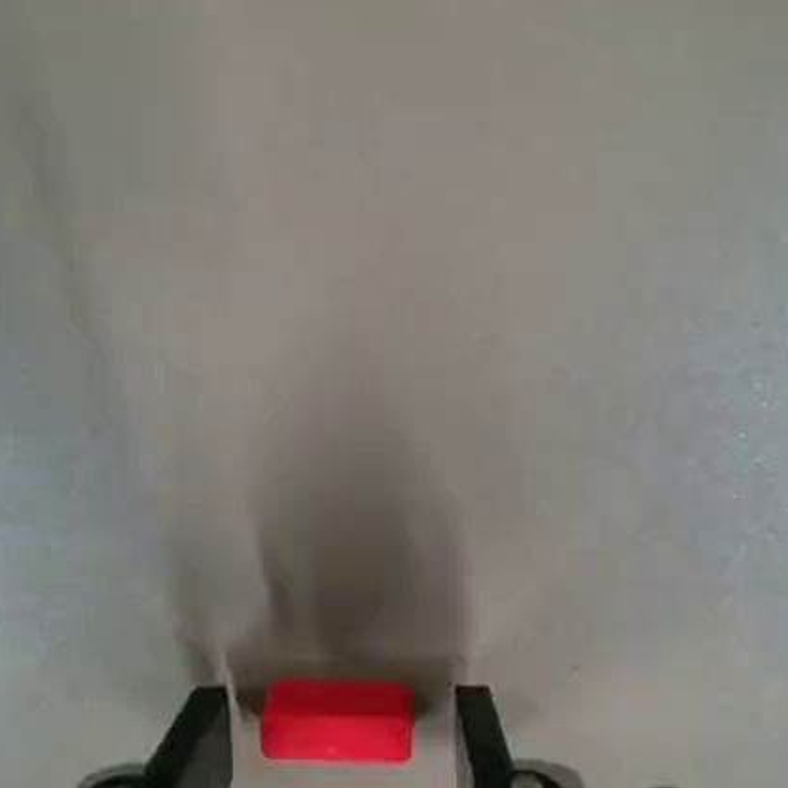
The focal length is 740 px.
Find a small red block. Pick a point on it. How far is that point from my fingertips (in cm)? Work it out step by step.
Where the fingertips would meet: pixel (346, 715), depth ~ 15.6 cm
Small red block: pixel (315, 718), depth ~ 15.0 cm
Forward = object depth - fingertip depth = 15.0 - 15.6 = -0.6 cm
Right of the fingertips ~ -0.6 cm
Down from the fingertips ~ -0.1 cm
Straight-line distance = sqrt(forward**2 + right**2 + down**2) = sqrt((-0.6)**2 + (-0.6)**2 + (-0.1)**2) = 0.9 cm
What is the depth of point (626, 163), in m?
0.130
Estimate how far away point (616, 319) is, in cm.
13.8
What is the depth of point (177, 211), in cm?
13.5
